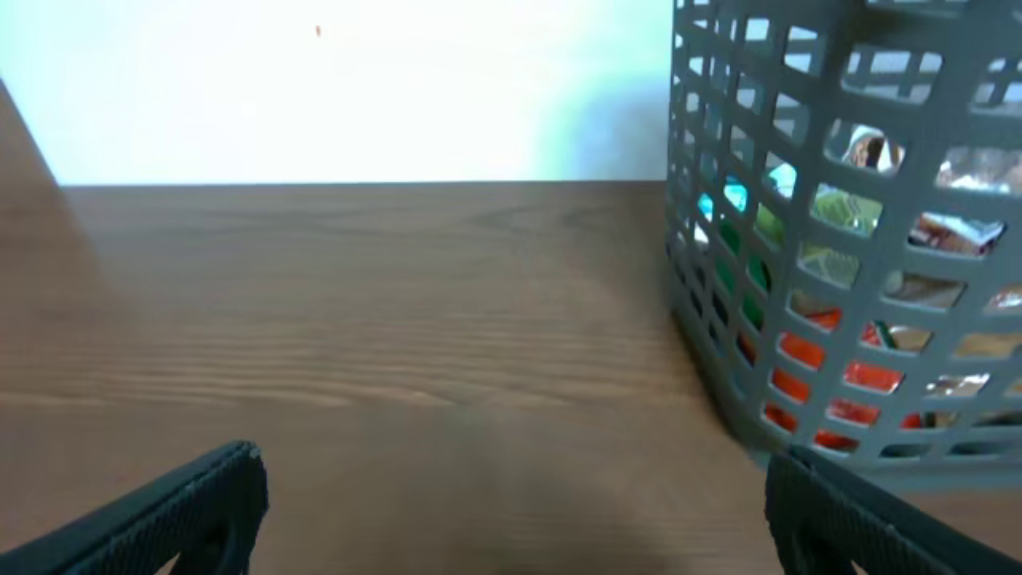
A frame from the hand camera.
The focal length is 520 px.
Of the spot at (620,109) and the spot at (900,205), the spot at (620,109) is lower.
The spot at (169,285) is 0.0 inches above the table.
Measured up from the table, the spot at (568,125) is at 2.5 inches.
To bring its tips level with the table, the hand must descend 6.4 inches.
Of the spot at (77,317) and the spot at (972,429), the spot at (972,429) is higher.
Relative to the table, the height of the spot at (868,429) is 2.7 inches.
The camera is 9.6 inches above the table.
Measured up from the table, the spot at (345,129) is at 2.5 inches.
